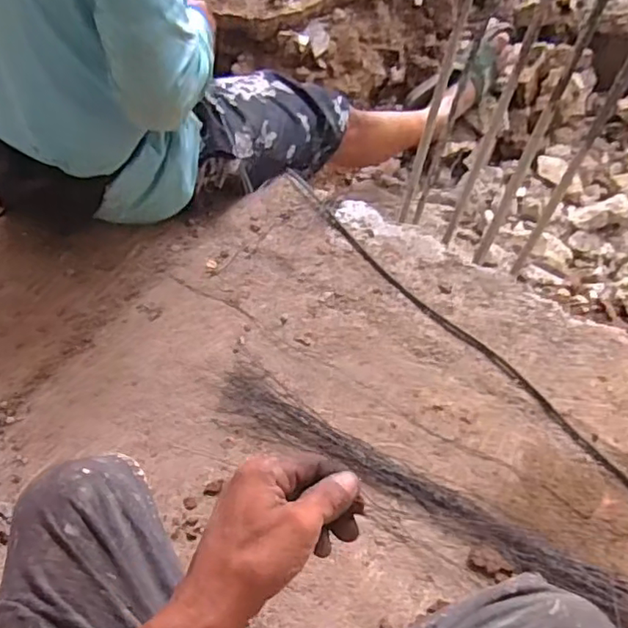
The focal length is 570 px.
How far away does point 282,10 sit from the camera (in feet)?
4.227

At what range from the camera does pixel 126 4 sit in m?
0.624

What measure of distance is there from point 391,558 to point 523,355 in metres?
0.346

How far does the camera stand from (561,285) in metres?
1.201

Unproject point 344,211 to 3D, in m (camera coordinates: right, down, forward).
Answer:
(0.039, -0.151, 0.966)

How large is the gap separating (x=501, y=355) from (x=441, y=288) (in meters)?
0.131

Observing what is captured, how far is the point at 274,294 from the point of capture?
86.5cm

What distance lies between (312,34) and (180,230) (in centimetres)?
60.0

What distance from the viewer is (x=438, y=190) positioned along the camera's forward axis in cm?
134.2

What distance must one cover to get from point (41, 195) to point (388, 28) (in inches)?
34.90

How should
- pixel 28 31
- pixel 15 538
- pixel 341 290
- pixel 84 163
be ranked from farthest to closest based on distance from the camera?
pixel 341 290 > pixel 84 163 > pixel 28 31 > pixel 15 538

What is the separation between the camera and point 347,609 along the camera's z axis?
61.2cm

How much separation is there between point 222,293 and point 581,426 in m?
0.511

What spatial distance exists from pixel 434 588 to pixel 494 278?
47.5cm

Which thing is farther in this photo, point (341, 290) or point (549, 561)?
point (341, 290)

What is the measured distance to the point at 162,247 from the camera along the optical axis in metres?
0.904

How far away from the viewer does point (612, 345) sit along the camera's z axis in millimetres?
862

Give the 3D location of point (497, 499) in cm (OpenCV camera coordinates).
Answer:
(21.7, 22.8, 70.6)

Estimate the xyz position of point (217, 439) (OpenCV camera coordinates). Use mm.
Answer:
(-126, 164, 717)

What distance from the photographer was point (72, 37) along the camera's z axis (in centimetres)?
68.2

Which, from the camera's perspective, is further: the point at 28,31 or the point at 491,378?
the point at 491,378

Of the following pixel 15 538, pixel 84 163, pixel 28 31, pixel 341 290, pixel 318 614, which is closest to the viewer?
pixel 15 538
